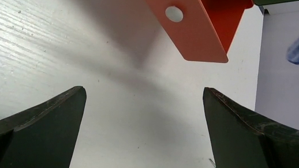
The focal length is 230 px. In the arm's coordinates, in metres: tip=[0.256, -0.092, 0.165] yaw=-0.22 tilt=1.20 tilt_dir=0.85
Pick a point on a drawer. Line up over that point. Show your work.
Drawer: at (173, 13)
Going straight down, the gripper lands at: (39, 88)
Offset right in the image ≈ 0.094 m
Offset up in the image ≈ 0.085 m
Image right, in the arm's axes = (cos(yaw), sin(yaw)) = (cos(-0.22), sin(-0.22)) = (0.976, -0.218)
Image up, in the arm's axes = (-sin(yaw), cos(yaw)) = (0.218, 0.976)
Move = offset right × image right + offset up × image up = 0.094 × (0.976, -0.218) + 0.085 × (0.218, 0.976) = (0.110, 0.062) m
New position = tip + move = (0.256, -0.092) + (0.110, 0.062) = (0.366, -0.030) m
Distance to move = √(0.110² + 0.062²) = 0.126 m
Lined up already (within 0.02 m)? 0.126 ≥ 0.02, so no
